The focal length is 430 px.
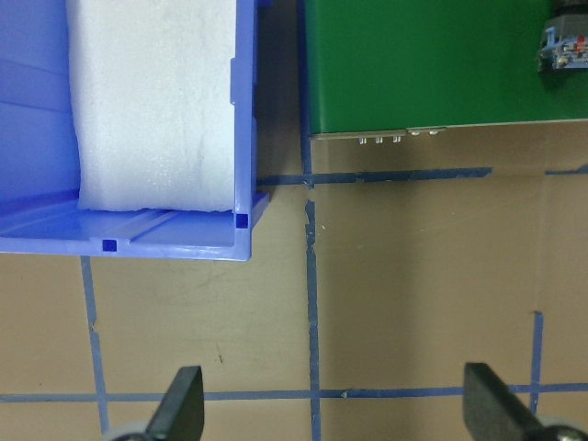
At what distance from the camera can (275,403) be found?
477mm

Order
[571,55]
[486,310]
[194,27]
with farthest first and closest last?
[486,310], [194,27], [571,55]

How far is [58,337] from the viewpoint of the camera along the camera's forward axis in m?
0.470

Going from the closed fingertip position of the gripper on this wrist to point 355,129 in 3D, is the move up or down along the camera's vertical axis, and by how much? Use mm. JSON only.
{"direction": "up", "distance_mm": 134}

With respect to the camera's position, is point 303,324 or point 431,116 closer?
point 431,116

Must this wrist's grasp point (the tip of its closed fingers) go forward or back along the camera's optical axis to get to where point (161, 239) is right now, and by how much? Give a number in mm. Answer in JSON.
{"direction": "forward", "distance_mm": 154}

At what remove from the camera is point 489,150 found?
422mm

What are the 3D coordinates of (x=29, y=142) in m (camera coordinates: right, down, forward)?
(-0.217, -0.065, 0.347)

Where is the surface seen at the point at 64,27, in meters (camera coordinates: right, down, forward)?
(-0.210, -0.177, 0.385)

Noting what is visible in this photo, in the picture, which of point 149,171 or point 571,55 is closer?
point 571,55

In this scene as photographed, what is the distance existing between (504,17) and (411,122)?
0.352 feet

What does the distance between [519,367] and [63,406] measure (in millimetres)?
511

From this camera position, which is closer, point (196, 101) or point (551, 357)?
point (196, 101)

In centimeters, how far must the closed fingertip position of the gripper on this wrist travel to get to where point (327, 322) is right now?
30.3

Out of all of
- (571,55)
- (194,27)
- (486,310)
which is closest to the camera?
(571,55)

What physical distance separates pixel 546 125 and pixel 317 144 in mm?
224

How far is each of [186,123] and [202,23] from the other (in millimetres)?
89

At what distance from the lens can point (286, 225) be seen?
441 millimetres

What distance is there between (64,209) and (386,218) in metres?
0.309

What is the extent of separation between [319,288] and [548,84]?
10.87 inches

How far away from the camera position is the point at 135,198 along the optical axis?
0.406 meters

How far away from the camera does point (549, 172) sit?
1.391 ft

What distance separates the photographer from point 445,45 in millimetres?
339

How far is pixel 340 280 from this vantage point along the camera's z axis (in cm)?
45.0

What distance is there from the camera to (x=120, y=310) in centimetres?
46.2

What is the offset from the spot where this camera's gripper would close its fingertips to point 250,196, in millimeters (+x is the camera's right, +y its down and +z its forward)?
(-44, -76, 136)

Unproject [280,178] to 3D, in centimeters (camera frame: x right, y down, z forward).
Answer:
(-1.6, -4.4, 43.2)
